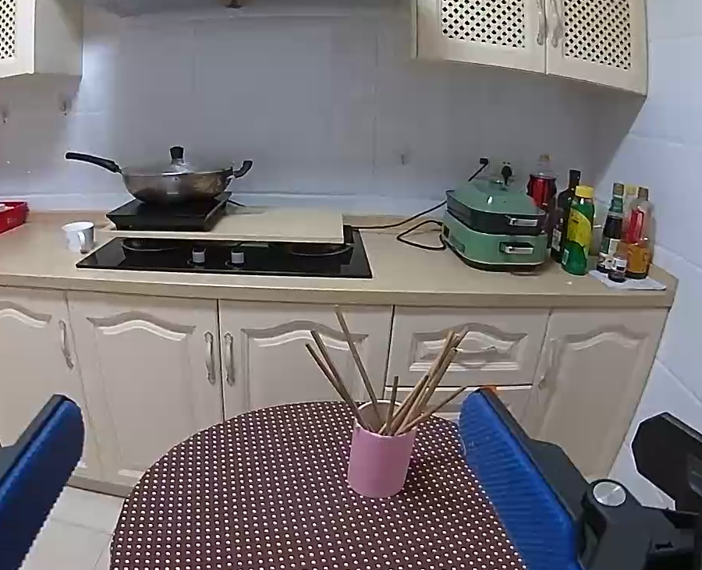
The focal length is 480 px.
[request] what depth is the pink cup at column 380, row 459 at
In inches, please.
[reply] 22.1 inches
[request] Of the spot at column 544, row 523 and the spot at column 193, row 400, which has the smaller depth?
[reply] The spot at column 544, row 523
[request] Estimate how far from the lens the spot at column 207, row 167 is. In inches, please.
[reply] 49.8 inches
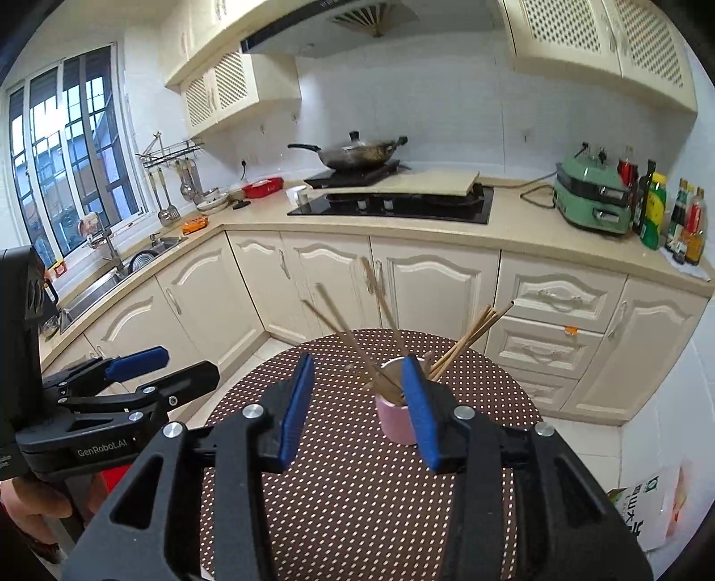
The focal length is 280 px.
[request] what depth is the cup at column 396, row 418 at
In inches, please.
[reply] 11.7 inches
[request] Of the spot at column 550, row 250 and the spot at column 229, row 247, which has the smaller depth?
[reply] The spot at column 550, row 250
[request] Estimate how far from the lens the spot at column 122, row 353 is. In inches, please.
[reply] 32.2 inches
